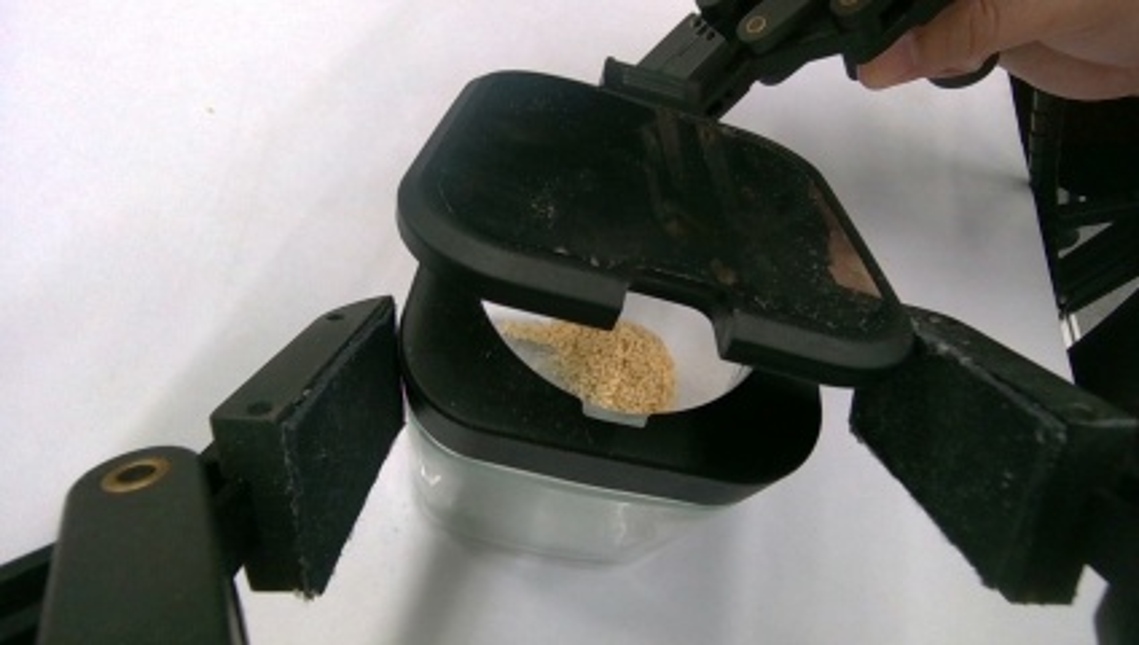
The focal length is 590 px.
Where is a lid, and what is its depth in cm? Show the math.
Position in the image: (586, 194)
Opposite edges: (415, 162), (882, 277)
Size in the image = √((882 − 415)² + (277 − 162)²) = 481 px
Real size ≈ 7.0 cm
Distance from the camera = focal length × real size / size in the image = 590 × 7.0 / 481 = 8.6 cm
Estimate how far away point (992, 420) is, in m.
0.07
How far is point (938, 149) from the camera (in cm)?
29.3
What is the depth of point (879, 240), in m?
0.25
